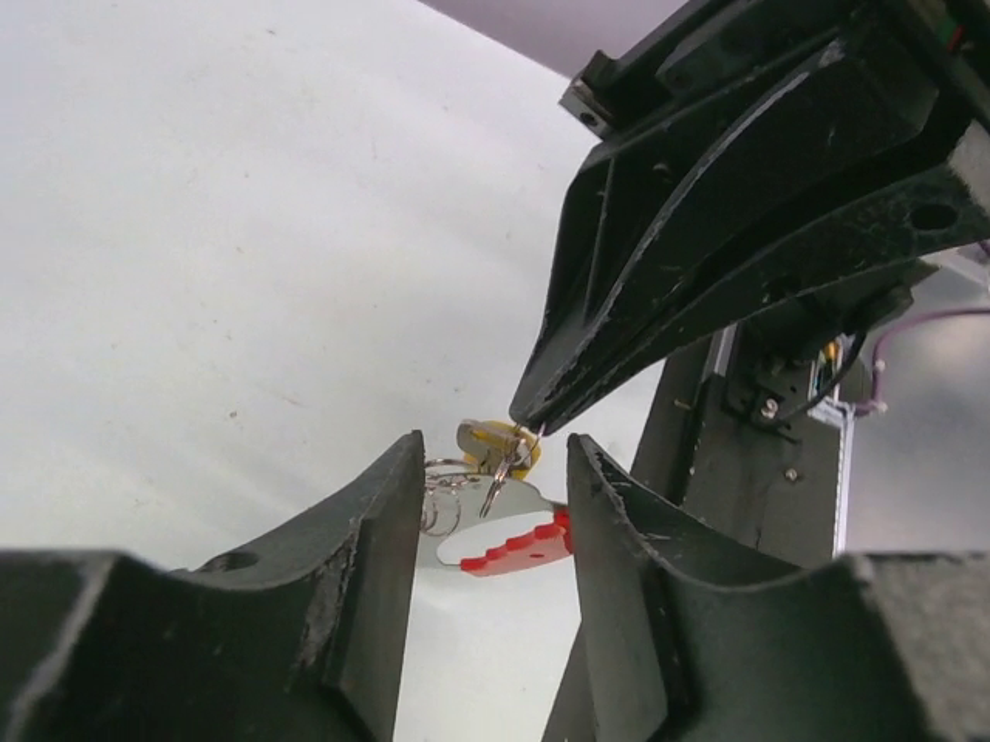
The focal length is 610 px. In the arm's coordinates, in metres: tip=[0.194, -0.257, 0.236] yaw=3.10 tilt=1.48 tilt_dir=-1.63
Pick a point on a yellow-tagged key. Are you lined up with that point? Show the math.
Yellow-tagged key: at (498, 445)
Going straight down, the gripper lands at: (389, 632)
Error right in the image ≈ 0.009 m
Error up in the image ≈ 0.017 m
Image right, in the arm's axes = (cos(yaw), sin(yaw)) = (cos(3.10), sin(3.10)) = (-0.999, 0.042)
Image up, in the arm's axes = (-sin(yaw), cos(yaw)) = (-0.042, -0.999)
Move = error right × image right + error up × image up = 0.009 × (-0.999, 0.042) + 0.017 × (-0.042, -0.999) = (-0.010, -0.017) m
Goal = tip + move = (0.194, -0.257) + (-0.010, -0.017) = (0.184, -0.274) m
Distance to move = √((-0.010)² + (-0.017)²) = 0.01972 m
Lined up (within 0.02 m)? 0.01972 < 0.02, so yes
